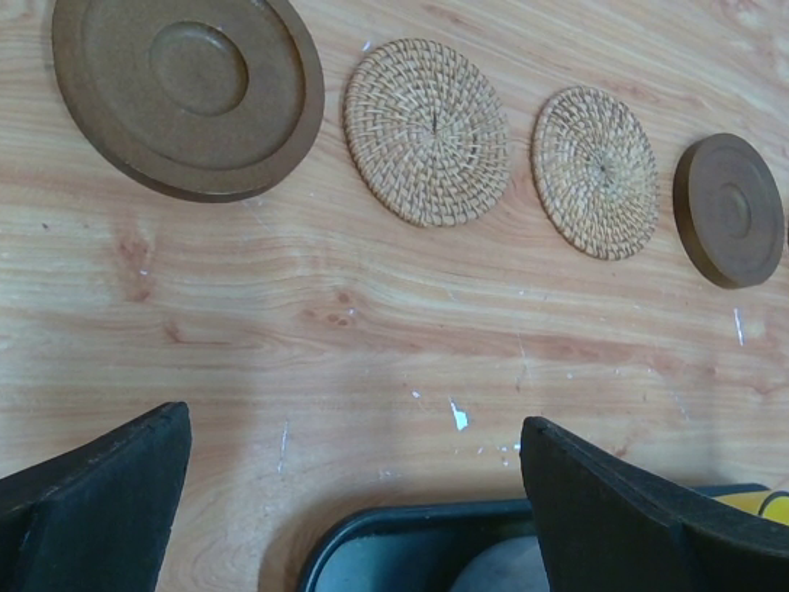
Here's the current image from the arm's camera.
[INFO] remaining stroke from the jaw tips to the dark brown coaster located at <196, 95>: 5.9 inches
[INFO] the tan woven coaster located at <425, 124> forward distance from tips along the gripper's pointing direction: 7.5 inches
[INFO] lateral correction for the tan woven coaster located at <425, 124>: right by 1.3 inches
